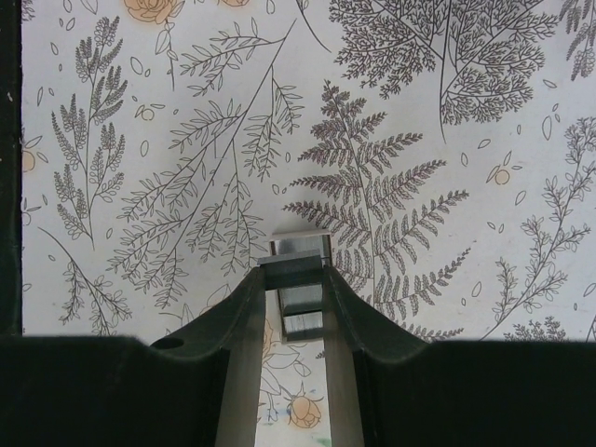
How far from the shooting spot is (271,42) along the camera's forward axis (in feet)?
0.575

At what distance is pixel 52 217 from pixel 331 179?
14.4 centimetres

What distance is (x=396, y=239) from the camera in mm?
187

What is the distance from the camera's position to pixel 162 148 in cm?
18.2

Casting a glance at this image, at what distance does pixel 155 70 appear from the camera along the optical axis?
0.177 m

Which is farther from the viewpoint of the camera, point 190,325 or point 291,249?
point 291,249

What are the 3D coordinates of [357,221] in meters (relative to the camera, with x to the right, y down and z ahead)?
(0.030, -0.003, 0.186)

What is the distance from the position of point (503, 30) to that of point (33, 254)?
261 millimetres

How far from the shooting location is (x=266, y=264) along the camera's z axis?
0.484 ft

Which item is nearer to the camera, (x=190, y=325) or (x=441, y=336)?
(x=190, y=325)

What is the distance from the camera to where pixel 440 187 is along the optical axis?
183 mm

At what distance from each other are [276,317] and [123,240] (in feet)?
0.289

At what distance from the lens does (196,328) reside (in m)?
0.084

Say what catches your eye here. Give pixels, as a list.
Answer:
- silvery metal strip (300, 244)

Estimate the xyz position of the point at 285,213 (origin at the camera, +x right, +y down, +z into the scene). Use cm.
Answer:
(-0.7, -0.7, 18.5)

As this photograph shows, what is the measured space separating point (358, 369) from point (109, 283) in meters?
0.172

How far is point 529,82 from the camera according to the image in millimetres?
177
